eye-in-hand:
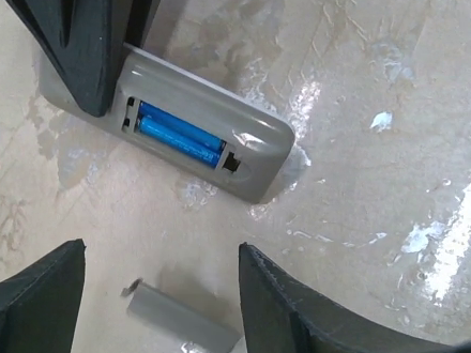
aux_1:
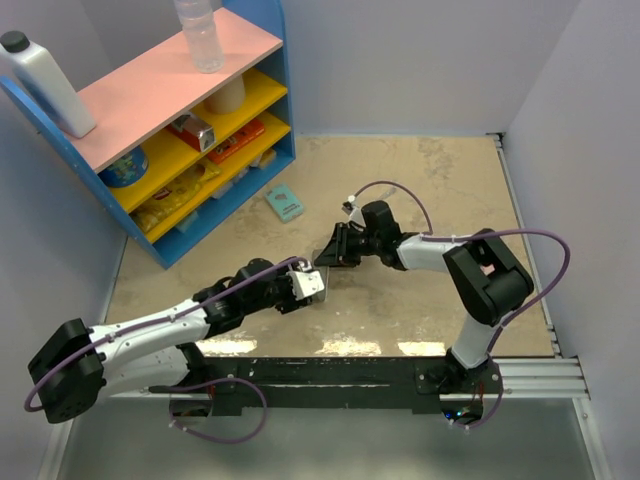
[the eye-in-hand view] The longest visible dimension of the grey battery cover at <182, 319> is 0.07 metres.
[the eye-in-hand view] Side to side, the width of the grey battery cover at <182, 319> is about 0.02 metres.
